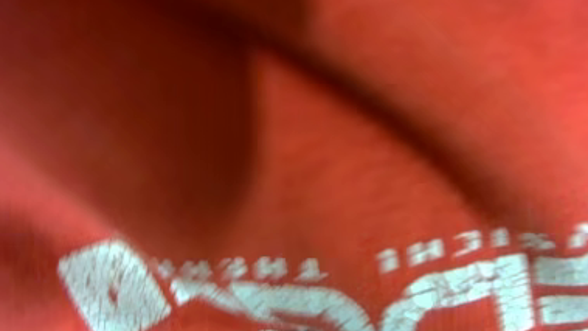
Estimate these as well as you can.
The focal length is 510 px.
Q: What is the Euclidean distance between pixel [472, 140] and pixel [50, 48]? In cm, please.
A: approx 6.4 cm
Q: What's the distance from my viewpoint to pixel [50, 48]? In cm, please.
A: Depth: 7.6 cm.
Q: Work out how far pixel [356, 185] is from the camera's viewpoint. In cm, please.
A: It's roughly 8.1 cm from the lens.
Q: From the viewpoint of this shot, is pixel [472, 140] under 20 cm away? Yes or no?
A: yes
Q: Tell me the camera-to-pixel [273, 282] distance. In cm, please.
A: Looks like 8.5 cm.
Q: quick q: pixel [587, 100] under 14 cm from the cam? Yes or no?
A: yes
